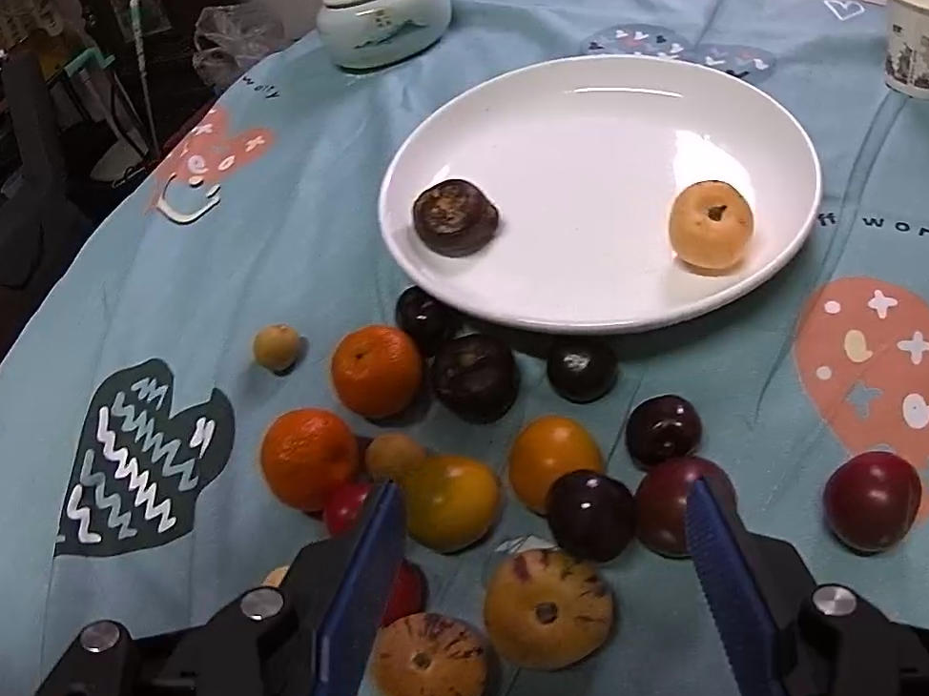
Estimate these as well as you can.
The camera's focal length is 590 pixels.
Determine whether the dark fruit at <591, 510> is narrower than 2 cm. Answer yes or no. No.
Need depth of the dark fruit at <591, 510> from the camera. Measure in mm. Approximately 195 mm.
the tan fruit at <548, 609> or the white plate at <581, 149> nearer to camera The tan fruit.
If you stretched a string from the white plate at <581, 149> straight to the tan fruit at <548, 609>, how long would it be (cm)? Approximately 28.9 cm.
